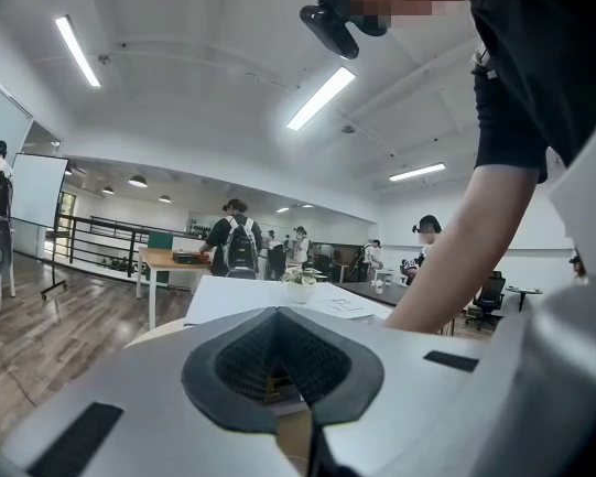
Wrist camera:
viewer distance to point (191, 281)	261 cm
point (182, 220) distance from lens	598 cm
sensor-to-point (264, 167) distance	333 cm
